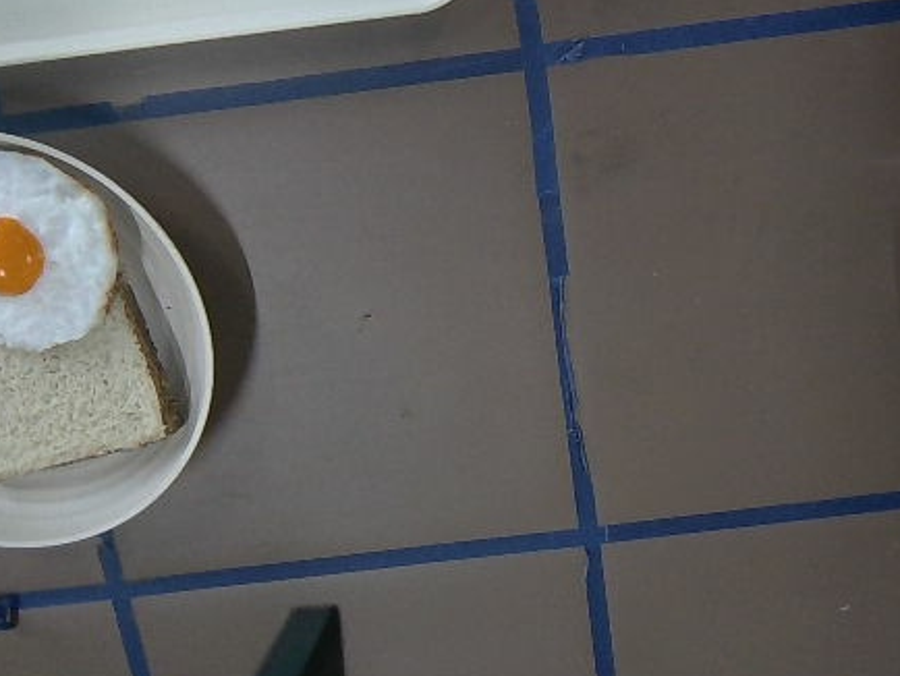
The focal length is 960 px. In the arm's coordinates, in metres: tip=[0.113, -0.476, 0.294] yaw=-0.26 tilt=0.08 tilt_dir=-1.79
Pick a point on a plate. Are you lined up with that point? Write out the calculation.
Plate: pixel (79, 494)
Going straight down, the gripper lands at: (582, 275)
Error right in the picture ~ -0.245 m
Error up in the picture ~ -0.101 m
Picture right, in the arm's axes = (cos(yaw), sin(yaw)) = (cos(-0.26), sin(-0.26)) = (0.966, -0.257)
Picture up, in the arm's axes = (-sin(yaw), cos(yaw)) = (0.257, 0.966)
Move = error right * picture right + error up * picture up = -0.245 * (0.966, -0.257) + (-0.101) * (0.257, 0.966) = (-0.263, -0.035) m
Goal = tip + move = (0.113, -0.476) + (-0.263, -0.035) = (-0.150, -0.511) m
Length of the move = sqrt((-0.263)**2 + (-0.035)**2) = 0.265 m
Lined up (within 0.02 m)? 0.265 >= 0.02, so no
